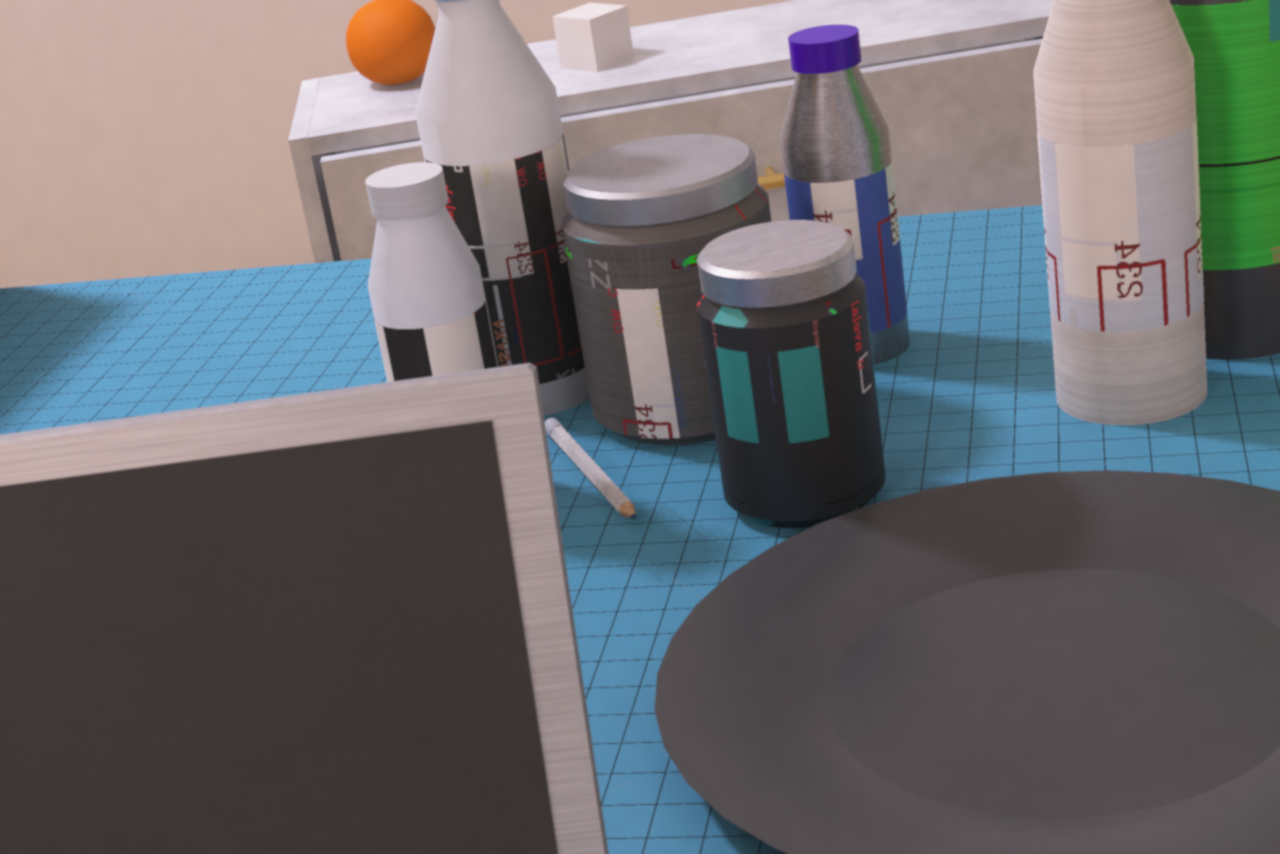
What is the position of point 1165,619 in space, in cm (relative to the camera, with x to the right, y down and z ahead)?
(17.2, 6.3, 70.1)

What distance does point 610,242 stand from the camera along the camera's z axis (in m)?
0.86

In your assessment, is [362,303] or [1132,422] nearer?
[1132,422]

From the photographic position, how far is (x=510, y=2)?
12.437ft

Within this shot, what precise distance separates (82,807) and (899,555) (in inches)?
15.38

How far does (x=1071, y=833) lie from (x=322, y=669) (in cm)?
26.5

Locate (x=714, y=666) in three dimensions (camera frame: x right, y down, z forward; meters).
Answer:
(0.024, 0.078, 0.698)

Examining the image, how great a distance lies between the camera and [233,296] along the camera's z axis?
1153 millimetres

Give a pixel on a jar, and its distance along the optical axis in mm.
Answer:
(652, 274), 856 mm

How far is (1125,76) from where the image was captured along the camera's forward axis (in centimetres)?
79.2

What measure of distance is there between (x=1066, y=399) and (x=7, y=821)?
0.54 metres

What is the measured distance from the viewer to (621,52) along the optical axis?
176.3cm

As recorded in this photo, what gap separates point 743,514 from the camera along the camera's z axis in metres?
0.81

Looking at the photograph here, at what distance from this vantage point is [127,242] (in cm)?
390.0

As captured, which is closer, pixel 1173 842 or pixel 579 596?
pixel 1173 842

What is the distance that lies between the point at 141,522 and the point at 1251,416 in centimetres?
54.5

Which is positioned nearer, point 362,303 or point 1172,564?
point 1172,564

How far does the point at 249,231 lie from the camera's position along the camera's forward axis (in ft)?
12.83
